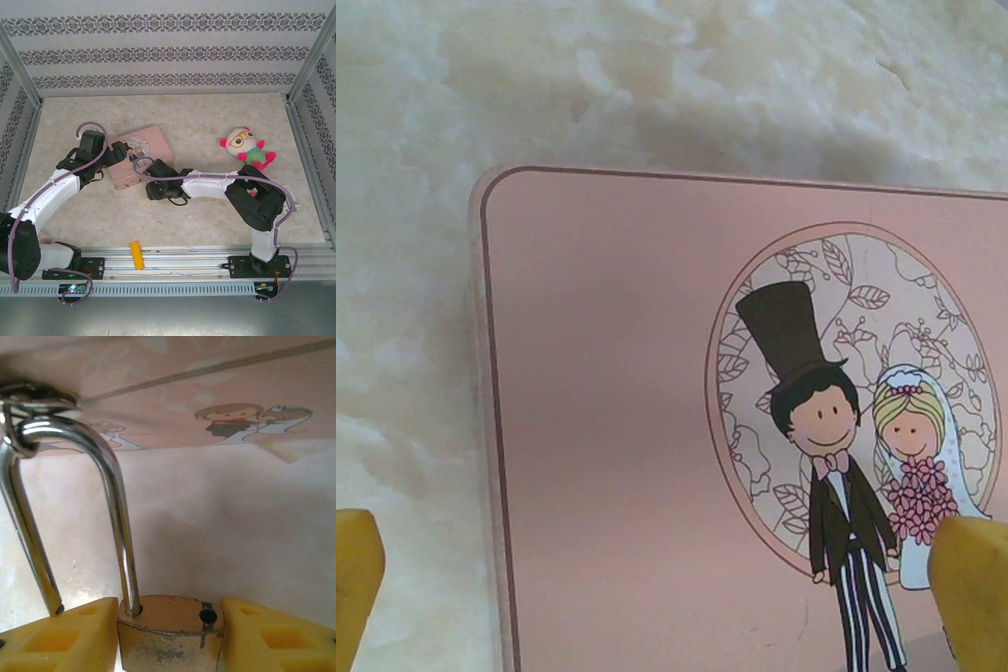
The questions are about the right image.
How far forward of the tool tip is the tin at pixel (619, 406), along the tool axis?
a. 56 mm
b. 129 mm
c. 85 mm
a

